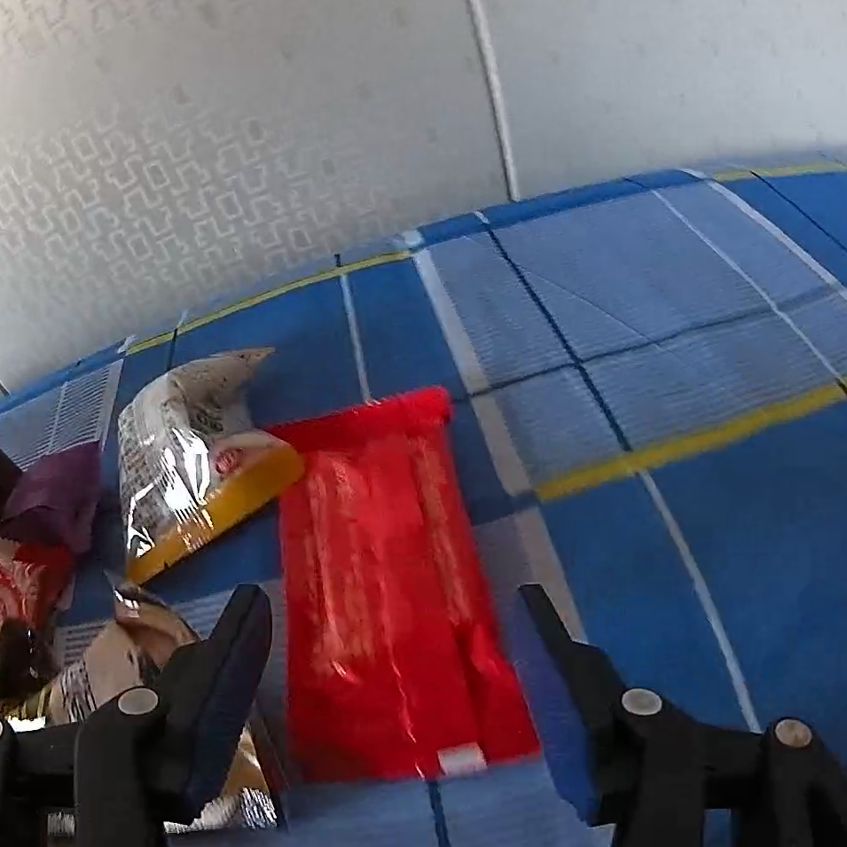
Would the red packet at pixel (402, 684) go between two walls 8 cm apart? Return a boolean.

True

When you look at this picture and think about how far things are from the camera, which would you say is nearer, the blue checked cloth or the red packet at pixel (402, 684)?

The red packet

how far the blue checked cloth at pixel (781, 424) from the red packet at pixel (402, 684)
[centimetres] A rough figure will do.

14 cm

